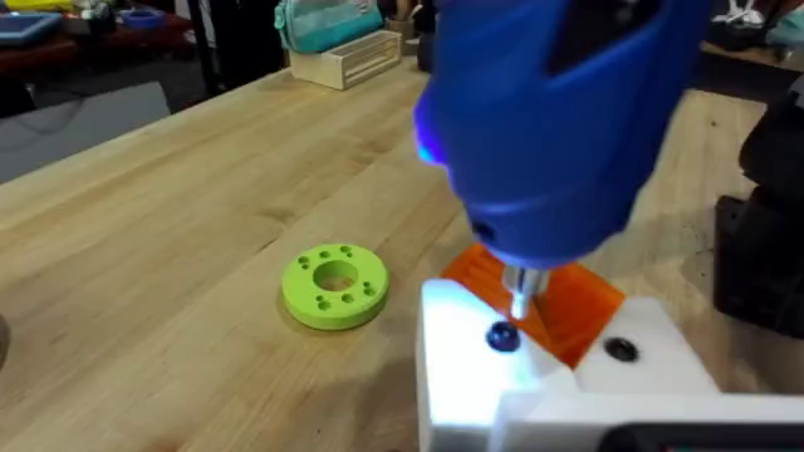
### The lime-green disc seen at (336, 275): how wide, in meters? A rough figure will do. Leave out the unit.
0.09

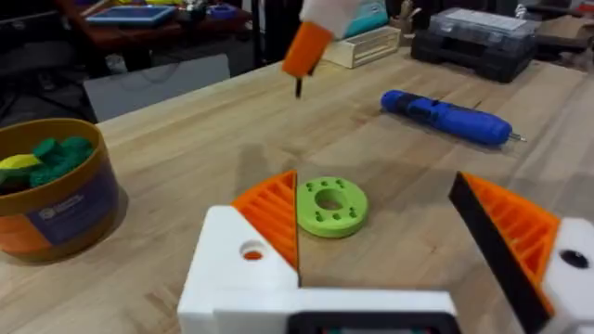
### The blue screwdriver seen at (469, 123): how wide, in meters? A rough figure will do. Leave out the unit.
0.04

